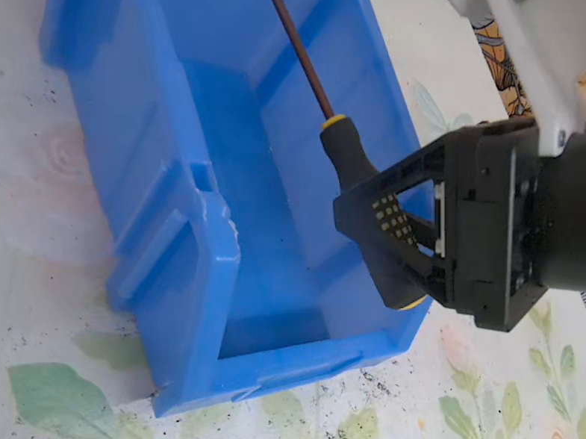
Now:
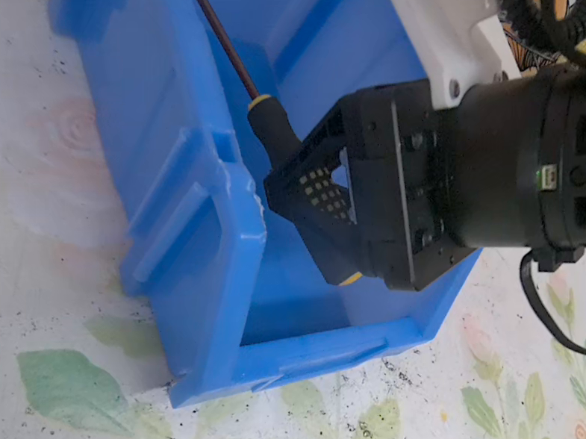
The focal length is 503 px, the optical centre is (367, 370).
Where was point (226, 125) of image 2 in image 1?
[204, 157]
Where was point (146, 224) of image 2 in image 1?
[131, 245]
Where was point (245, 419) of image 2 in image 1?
[226, 428]
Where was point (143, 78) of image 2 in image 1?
[128, 109]
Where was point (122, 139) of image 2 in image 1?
[109, 164]
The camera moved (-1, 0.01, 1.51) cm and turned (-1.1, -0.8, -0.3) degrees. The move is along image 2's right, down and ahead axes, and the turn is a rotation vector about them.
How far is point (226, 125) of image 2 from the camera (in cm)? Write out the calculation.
In image 1: (204, 157)
Lens distortion: small, but non-square pixels can throw off triangulation
Depth by eye ≈ 17.9 cm
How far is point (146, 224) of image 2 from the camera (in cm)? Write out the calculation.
In image 1: (131, 245)
Lens distortion: small, but non-square pixels can throw off triangulation
Depth by eye ≈ 21.1 cm
